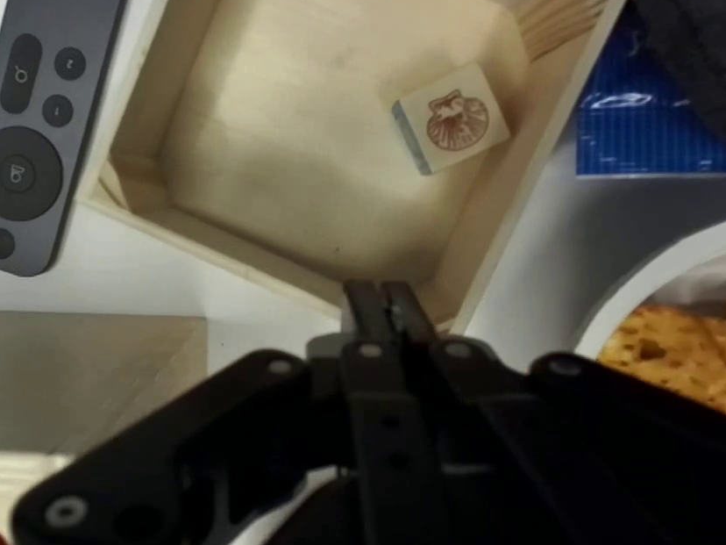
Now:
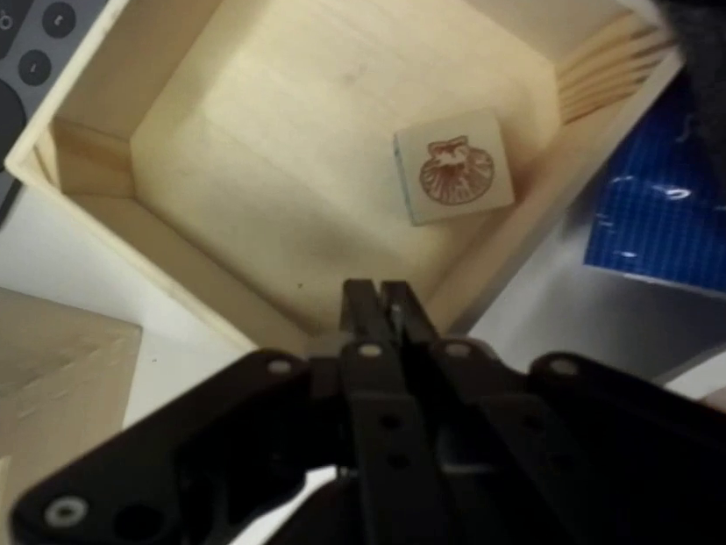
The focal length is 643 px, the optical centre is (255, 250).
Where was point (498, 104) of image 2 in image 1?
[476, 56]
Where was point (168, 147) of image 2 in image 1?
[193, 154]
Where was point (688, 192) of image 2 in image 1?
[650, 96]
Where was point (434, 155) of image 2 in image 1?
[435, 111]
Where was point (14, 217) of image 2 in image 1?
[67, 247]
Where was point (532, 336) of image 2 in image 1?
[544, 247]
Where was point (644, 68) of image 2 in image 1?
[598, 3]
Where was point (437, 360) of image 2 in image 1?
on the gripper
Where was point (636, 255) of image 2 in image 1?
[618, 158]
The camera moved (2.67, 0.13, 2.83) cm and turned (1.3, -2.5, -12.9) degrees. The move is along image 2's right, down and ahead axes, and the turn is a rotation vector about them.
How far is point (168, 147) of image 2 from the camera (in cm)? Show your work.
Match in image 1: (193, 154)
Lens distortion: small
Corrected for the turn = (193, 154) rotated by (-1.3, 2.5, 12.9) degrees = (242, 161)
Parallax in x = 242 - 168 = 74 px
Pixels from centre = 242 - 255 = -13 px
Depth = (focal length · move right - pixels from centre · move ahead) / parallax = (643 · 2.67 - (-13) · 2.83) / 74 = (1716.81 - (-36.79)) / 74 = 1753.6 / 74 = 23.7 cm
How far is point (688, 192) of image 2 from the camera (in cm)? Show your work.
Match in image 1: (650, 96)
Lens distortion: small
Corrected for the turn = (650, 96) rotated by (-1.3, 2.5, 12.9) degrees = (712, 204)
Parallax in x = 712 - 688 = 24 px
Pixels from centre = 712 - 255 = 457 px
Depth = (focal length · move right - pixels from centre · move ahead) / parallax = (643 · 2.67 - 457 · 2.83) / 24 = (1716.81 - 1293.31) / 24 = 423.5 / 24 = 17.6 cm
